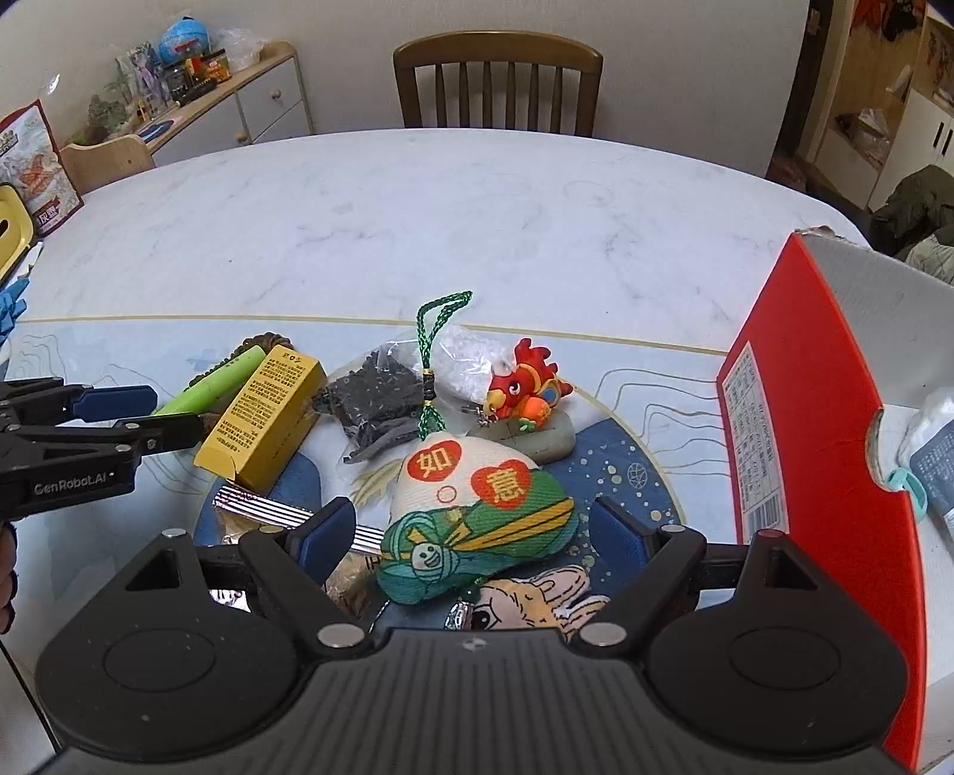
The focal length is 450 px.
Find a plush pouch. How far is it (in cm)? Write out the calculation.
Location: (475, 510)
Endpoints: (385, 533), (548, 472)
Apparent size = √((548 - 385)² + (533 - 472)²) = 174 px
True size ≈ 6.6 cm
Distance = focal length × true size / apparent size = 450 × 6.6 / 174 = 17.1 cm
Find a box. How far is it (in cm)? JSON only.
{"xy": [269, 418], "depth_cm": 19.4}
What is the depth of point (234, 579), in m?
0.08
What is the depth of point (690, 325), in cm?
25.9
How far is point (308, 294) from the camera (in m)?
0.29
